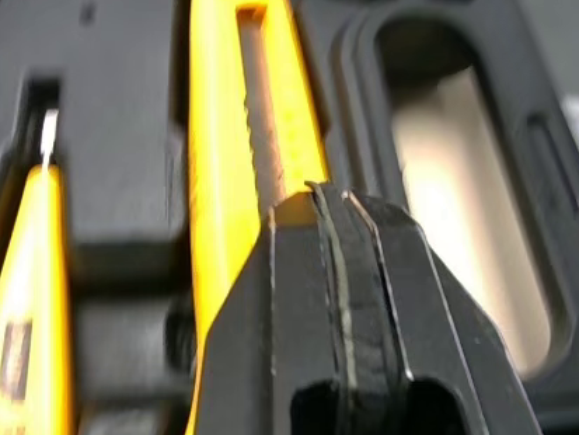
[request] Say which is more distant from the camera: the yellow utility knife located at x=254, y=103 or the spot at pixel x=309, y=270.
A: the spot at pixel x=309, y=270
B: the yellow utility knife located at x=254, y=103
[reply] B: the yellow utility knife located at x=254, y=103
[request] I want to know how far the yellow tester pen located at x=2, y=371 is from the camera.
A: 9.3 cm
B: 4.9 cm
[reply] A: 9.3 cm
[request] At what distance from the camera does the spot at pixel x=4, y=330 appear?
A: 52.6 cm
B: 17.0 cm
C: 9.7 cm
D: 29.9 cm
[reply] C: 9.7 cm
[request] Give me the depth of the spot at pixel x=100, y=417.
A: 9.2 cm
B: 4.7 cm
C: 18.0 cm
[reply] A: 9.2 cm
